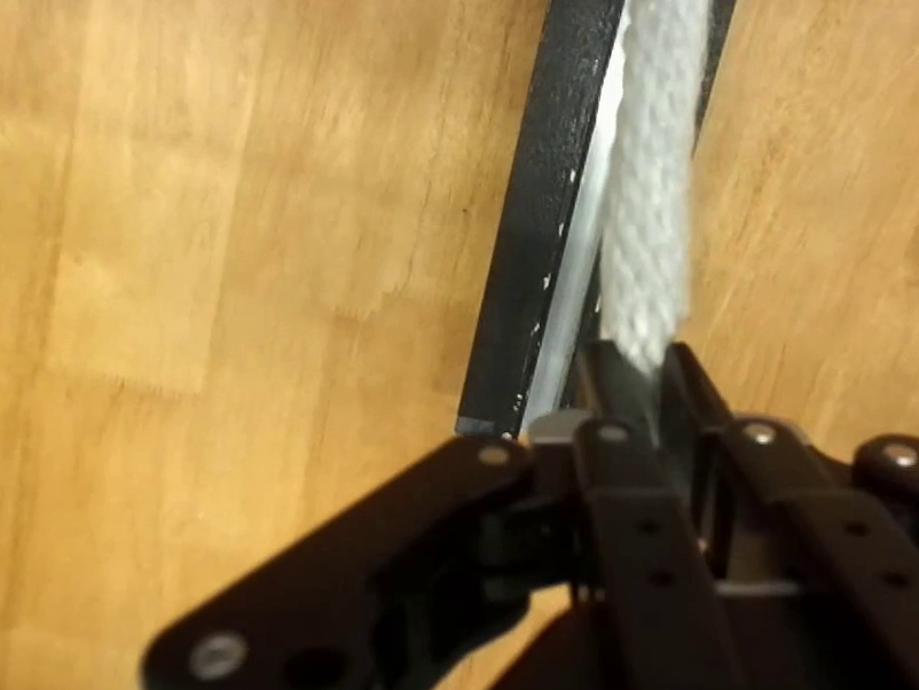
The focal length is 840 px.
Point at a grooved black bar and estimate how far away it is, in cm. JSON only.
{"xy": [503, 384], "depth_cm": 34.8}
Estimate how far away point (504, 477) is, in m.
0.12
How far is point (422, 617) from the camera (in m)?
0.10
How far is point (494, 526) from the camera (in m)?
0.12
